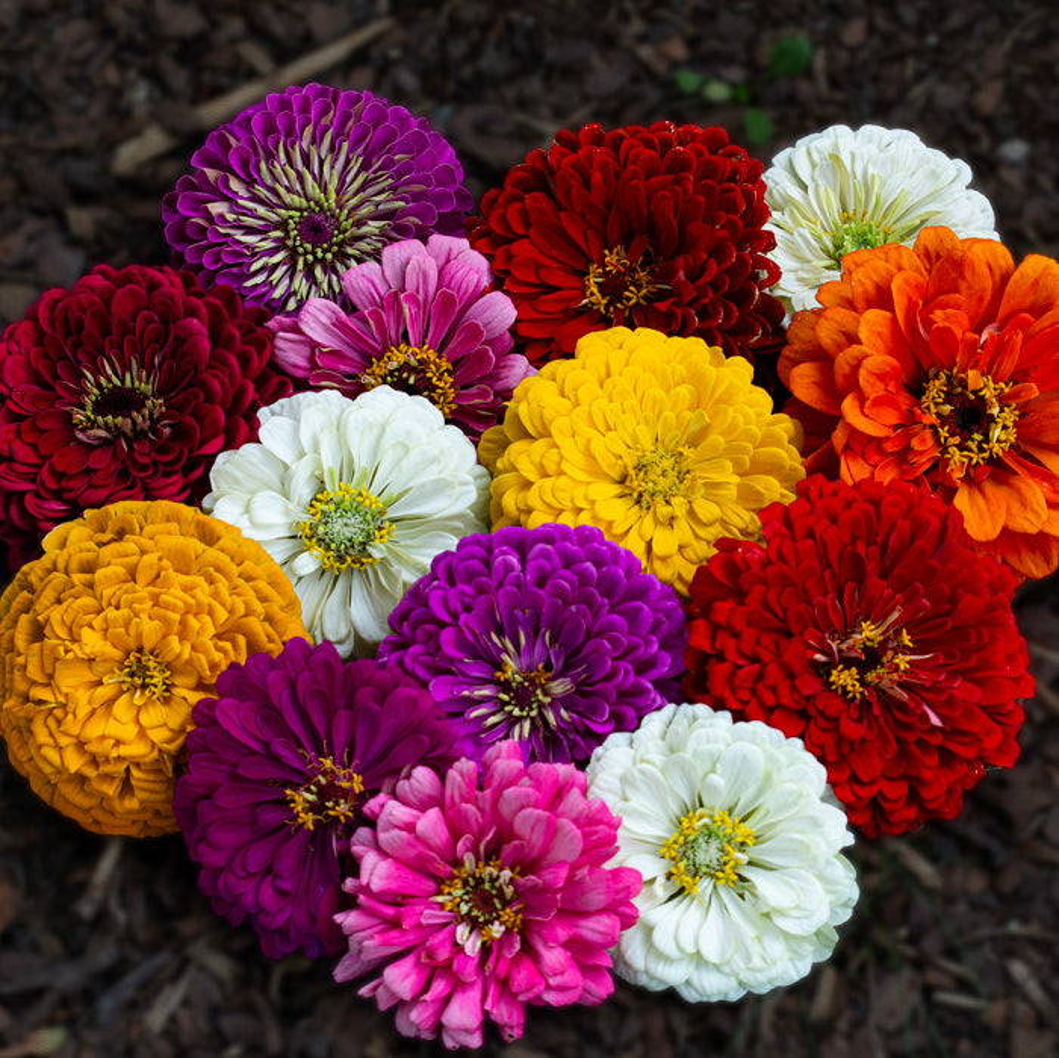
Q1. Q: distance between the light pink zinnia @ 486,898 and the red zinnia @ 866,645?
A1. 14.1 centimeters

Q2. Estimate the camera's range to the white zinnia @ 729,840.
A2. 50.7 centimeters

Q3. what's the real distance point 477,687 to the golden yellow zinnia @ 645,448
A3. 9.5 centimeters

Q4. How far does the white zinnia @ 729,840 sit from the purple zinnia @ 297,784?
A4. 13.1 centimeters

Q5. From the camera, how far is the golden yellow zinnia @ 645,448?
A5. 54.2 centimeters

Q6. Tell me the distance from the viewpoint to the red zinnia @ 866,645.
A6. 52.1 centimeters

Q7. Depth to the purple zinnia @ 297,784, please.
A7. 50.4 centimeters

